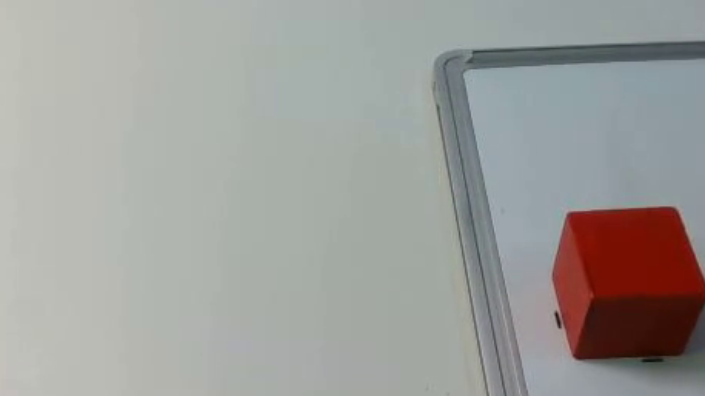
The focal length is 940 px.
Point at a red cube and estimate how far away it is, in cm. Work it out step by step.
Location: (631, 287)
Edges: (555, 286), (704, 279)
Size in the image = sqrt((704 - 555)^2 + (286 - 279)^2) = 149 px
Real size: about 7.0 cm
Depth = focal length * real size / size in the image = 940 * 7.0 / 149 = 44.2 cm
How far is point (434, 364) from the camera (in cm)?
45.3
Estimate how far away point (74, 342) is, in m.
0.468
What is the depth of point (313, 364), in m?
0.455
